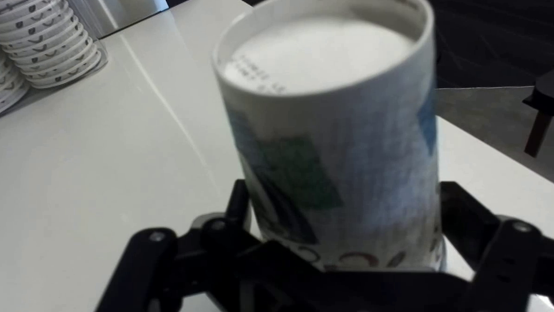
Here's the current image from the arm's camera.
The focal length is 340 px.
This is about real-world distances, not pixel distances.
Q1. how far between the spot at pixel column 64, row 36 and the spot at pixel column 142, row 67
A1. 9.1 cm

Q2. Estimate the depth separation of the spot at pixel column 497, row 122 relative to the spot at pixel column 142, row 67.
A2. 92.6 cm

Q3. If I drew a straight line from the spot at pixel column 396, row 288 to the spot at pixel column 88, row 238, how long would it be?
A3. 21.6 cm

